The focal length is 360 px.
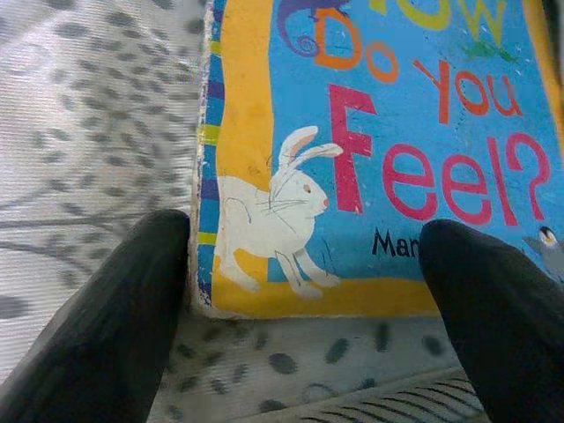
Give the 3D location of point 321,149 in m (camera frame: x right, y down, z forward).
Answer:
(0.010, -0.018, 0.103)

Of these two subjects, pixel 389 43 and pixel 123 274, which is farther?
pixel 389 43

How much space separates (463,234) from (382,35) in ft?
0.262

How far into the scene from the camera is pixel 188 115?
0.100 meters

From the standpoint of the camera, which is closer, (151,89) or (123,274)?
(123,274)

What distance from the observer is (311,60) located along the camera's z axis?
11.1cm

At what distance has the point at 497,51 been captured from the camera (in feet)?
0.493

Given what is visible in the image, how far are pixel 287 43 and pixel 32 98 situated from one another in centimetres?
7.3

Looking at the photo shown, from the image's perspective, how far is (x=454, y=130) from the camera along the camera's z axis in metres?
0.127

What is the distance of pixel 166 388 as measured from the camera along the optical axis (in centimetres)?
8.6

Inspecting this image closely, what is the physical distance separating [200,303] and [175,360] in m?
0.018

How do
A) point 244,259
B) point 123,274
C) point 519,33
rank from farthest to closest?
point 519,33
point 244,259
point 123,274

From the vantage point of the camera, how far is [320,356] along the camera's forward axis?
0.306 ft

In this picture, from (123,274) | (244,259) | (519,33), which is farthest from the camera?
(519,33)

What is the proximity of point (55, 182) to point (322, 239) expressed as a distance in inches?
2.75

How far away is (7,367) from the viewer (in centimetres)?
7.4

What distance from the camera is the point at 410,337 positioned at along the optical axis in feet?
0.335

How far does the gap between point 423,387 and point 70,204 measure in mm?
107

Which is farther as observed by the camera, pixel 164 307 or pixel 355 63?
pixel 355 63

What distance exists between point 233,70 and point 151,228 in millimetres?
50

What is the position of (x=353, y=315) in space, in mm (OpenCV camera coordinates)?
(18, 28, 99)

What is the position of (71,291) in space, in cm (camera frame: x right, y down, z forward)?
(-5.0, 1.8, 8.2)

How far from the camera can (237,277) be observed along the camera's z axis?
0.291 feet
